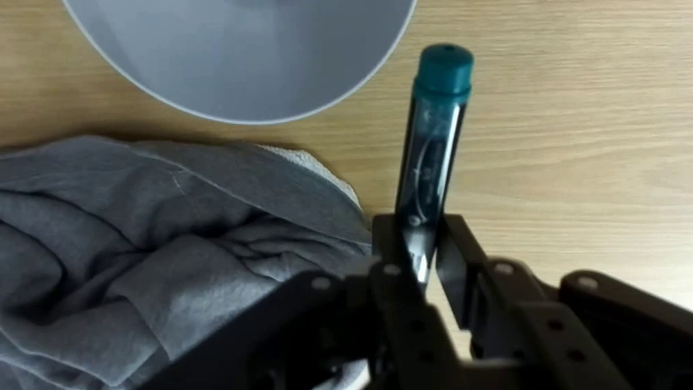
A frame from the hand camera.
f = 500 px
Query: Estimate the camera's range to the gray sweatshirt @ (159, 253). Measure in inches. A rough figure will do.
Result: Maybe 14 inches.
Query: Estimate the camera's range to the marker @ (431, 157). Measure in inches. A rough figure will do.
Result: Maybe 6 inches.
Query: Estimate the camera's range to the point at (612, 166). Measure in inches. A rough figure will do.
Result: Maybe 15 inches.
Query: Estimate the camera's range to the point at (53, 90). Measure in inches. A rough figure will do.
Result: Maybe 13 inches.
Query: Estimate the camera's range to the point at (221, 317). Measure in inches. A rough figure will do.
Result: Maybe 14 inches.
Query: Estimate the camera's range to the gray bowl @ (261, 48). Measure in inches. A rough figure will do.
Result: Maybe 11 inches.
